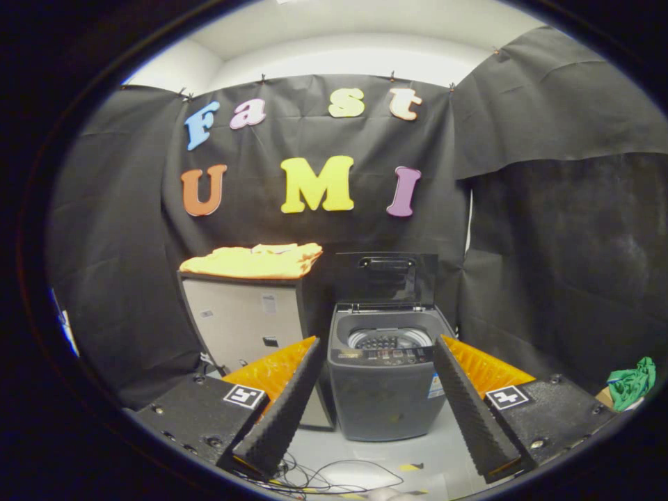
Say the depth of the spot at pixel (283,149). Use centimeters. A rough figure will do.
Looks like 100 centimeters.
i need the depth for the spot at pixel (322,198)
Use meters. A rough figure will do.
1.05 meters or so.
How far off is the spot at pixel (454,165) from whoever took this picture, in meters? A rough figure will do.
0.95 meters.
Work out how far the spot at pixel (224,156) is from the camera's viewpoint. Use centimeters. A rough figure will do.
Around 99 centimeters.
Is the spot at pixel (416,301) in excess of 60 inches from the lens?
no
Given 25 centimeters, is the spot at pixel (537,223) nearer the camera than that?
no
